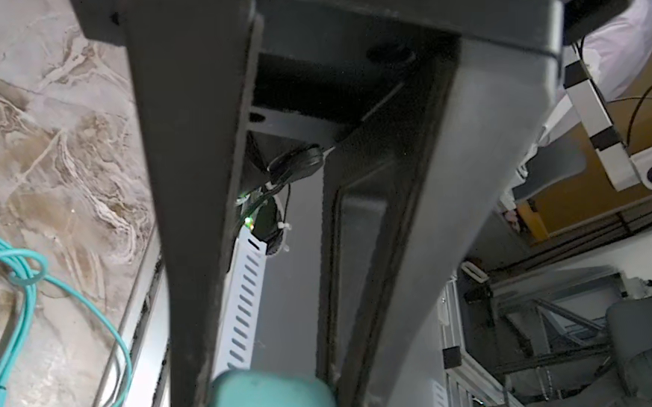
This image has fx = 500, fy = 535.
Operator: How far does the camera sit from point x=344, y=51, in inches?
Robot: 3.6
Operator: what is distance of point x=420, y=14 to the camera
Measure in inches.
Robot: 3.4
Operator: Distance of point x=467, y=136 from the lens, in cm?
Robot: 8.9
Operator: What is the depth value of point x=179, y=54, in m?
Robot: 0.076
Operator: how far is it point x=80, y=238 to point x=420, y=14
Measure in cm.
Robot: 33.6
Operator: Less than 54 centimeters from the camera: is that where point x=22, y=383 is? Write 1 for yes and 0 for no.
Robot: 1
